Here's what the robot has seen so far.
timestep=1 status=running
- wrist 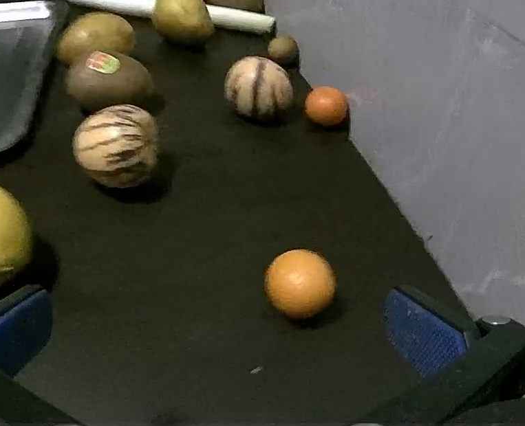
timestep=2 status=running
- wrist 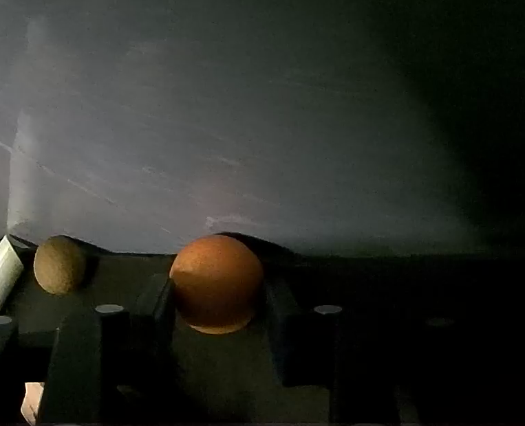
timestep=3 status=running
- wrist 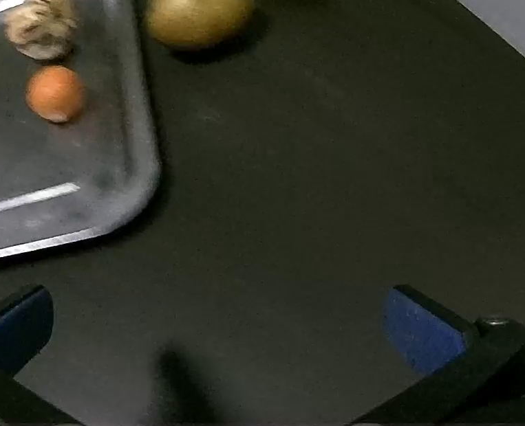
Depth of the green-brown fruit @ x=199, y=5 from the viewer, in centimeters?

Looks like 29 cm.

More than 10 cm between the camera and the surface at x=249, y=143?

yes

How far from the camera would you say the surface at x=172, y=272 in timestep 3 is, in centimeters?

Around 23 cm.

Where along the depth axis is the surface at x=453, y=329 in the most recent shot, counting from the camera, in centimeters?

10 cm from the camera.

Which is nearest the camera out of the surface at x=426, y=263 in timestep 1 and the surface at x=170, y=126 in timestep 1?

The nearer one is the surface at x=426, y=263 in timestep 1.

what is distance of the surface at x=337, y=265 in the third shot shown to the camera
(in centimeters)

About 23 cm from the camera.

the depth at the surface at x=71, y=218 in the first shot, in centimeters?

30 cm.

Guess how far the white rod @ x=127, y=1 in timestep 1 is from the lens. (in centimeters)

52 cm or so.

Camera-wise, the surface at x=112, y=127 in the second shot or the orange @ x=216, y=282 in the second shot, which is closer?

I'd say the surface at x=112, y=127 in the second shot.

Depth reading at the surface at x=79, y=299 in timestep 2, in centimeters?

It's roughly 25 cm from the lens.

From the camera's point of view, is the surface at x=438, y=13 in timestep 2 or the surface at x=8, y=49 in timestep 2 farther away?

The more distant is the surface at x=8, y=49 in timestep 2.

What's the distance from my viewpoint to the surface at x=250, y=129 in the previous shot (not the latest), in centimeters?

It's roughly 10 cm from the lens.

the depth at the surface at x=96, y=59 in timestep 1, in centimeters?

Its depth is about 36 cm.

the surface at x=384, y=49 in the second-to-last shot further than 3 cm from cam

yes

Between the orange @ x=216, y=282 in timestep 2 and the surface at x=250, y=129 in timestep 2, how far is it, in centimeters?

About 5 cm.

